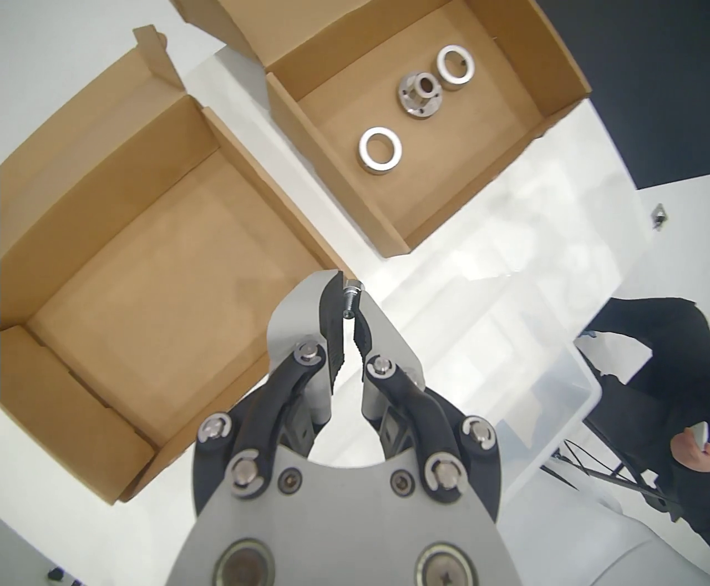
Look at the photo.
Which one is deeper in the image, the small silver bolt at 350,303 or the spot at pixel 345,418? spot at pixel 345,418
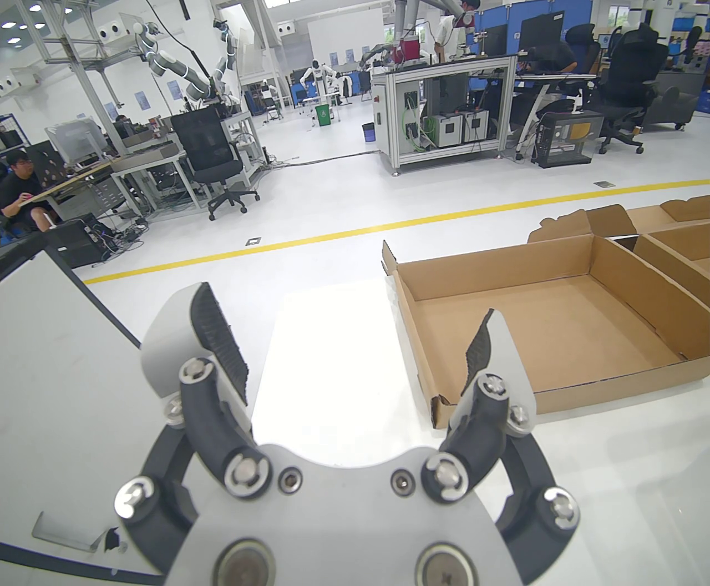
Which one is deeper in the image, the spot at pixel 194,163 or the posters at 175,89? posters at 175,89
